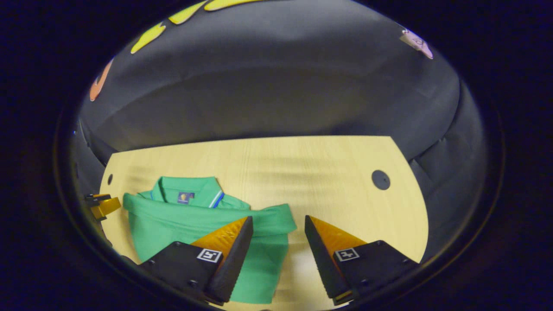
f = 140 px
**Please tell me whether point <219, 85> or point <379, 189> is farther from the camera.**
Point <379, 189>

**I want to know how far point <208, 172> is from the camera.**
Approximately 258 mm

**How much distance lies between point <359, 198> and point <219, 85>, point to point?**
Approximately 345 mm

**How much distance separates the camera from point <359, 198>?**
Approximately 220 mm

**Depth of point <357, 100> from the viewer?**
Approximately 237 mm

